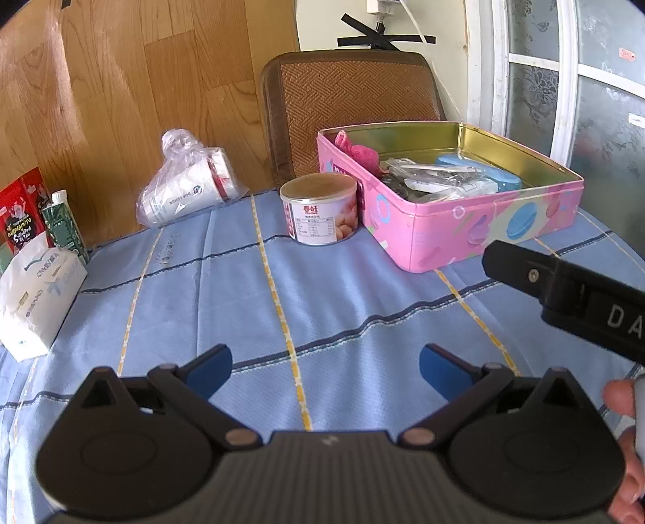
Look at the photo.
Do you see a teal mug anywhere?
nope
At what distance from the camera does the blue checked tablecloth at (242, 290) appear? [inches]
10.8
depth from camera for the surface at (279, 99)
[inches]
17.0
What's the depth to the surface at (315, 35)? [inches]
16.1
